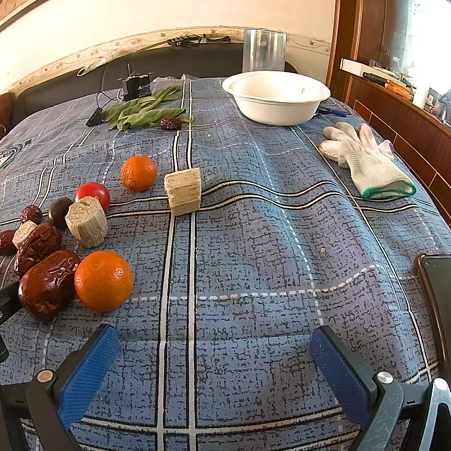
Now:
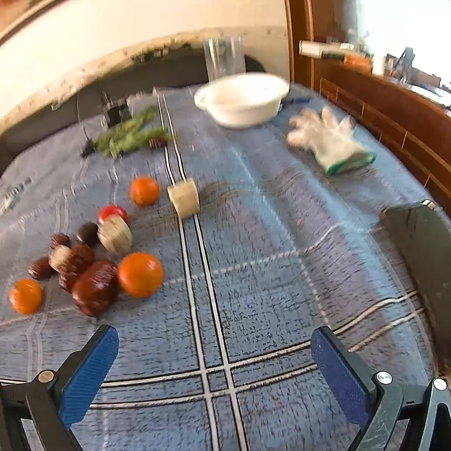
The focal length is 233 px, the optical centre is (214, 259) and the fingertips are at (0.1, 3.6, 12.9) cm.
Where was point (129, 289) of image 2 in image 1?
[84, 298]
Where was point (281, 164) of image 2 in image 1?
[309, 174]
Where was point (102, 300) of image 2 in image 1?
[49, 303]
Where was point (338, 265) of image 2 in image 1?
[364, 321]
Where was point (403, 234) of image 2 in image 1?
[436, 290]
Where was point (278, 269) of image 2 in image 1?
[287, 310]
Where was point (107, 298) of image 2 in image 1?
[58, 300]
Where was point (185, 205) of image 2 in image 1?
[183, 199]
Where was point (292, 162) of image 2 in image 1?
[323, 175]
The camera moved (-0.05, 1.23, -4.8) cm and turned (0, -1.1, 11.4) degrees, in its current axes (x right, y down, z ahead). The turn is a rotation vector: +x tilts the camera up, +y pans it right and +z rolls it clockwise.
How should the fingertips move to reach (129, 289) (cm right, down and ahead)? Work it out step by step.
Match in image 1: (84, 298)
Lens distortion: too large to triangulate
Depth by eye ≈ 15.6 cm
Right of the camera ≈ -5.9 cm
Down from the camera ≈ 2.1 cm
From the fingertips = (right, down, depth) − fingertips = (-5.9, 2.1, 15.6) − (0.1, 3.6, 12.9) = (-6.0, -1.5, 2.7) cm
Between the fingers? no
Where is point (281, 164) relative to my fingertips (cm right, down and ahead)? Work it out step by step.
Match in image 1: (309, 174)
Lens distortion: too large to triangulate
Depth by eye ≈ 23.4 cm
Right of the camera ≈ 7.3 cm
Down from the camera ≈ -10.5 cm
From the fingertips = (right, down, depth) − fingertips = (7.3, -10.5, 23.4) − (0.1, 3.6, 12.9) = (7.2, -14.1, 10.5) cm
Between the fingers? no
